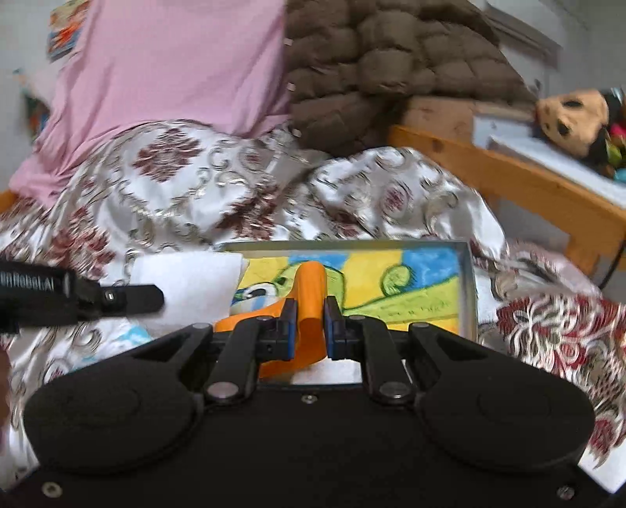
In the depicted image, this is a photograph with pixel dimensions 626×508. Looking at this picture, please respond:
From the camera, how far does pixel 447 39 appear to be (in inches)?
19.64

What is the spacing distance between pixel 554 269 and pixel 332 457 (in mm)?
307

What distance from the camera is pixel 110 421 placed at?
40 mm

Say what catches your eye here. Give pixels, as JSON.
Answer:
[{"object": "pink pillow", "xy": [163, 66]}, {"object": "white cloth", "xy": [187, 281]}]

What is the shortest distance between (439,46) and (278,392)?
69.5 cm

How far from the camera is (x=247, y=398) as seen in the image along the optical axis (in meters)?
0.057

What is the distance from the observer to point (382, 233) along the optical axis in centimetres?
42.2

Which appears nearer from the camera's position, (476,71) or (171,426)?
(171,426)

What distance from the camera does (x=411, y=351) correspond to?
0.082m

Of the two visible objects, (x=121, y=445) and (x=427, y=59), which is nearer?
(x=121, y=445)

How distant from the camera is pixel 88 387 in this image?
0.048 metres

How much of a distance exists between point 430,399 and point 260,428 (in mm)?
35

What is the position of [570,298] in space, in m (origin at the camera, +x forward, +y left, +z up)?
(0.206, -0.245, -0.050)

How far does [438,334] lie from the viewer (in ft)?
0.271

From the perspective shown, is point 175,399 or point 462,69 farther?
point 462,69

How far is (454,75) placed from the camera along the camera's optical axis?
48.1 centimetres

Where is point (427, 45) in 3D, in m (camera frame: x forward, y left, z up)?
(0.492, -0.230, 0.432)

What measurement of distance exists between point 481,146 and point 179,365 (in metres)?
0.445
